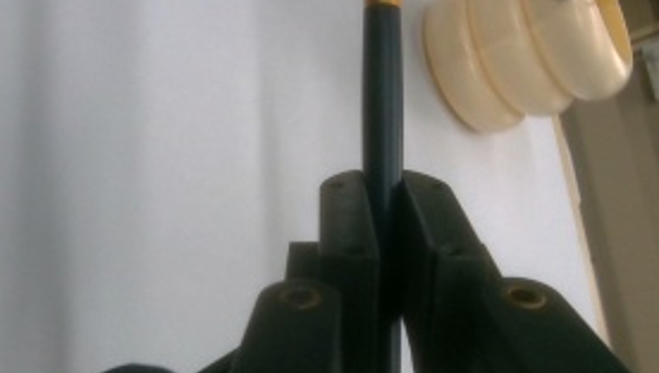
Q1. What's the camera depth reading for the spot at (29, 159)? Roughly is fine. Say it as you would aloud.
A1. Fourteen centimetres.

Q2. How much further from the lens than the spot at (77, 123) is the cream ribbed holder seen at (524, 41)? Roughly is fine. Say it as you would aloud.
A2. Thirteen centimetres.

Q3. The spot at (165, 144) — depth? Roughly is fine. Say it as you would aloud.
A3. Seventeen centimetres.

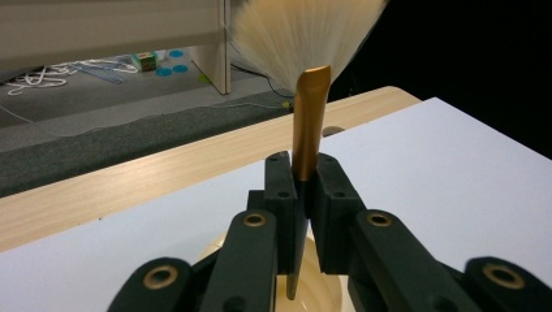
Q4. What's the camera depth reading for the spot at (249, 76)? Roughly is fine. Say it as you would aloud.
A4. One hundred ninety-five centimetres.

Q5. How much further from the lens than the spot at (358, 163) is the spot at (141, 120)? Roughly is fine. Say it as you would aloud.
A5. One hundred eleven centimetres.

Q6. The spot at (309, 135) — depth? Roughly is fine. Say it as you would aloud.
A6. Nine centimetres.

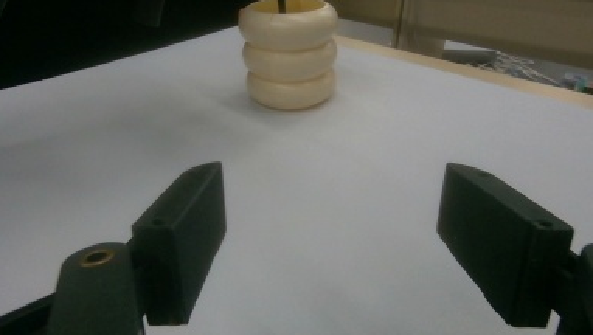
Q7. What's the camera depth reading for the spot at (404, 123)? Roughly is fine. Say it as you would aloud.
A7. Thirty-four centimetres.

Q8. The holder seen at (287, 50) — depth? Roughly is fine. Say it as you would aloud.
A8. Thirty-two centimetres.

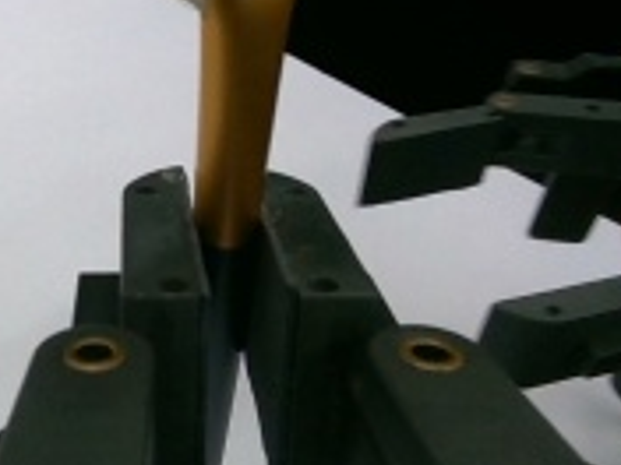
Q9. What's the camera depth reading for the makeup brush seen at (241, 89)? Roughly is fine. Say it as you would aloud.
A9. Nine centimetres.

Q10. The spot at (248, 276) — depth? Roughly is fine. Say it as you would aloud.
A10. Ten centimetres.

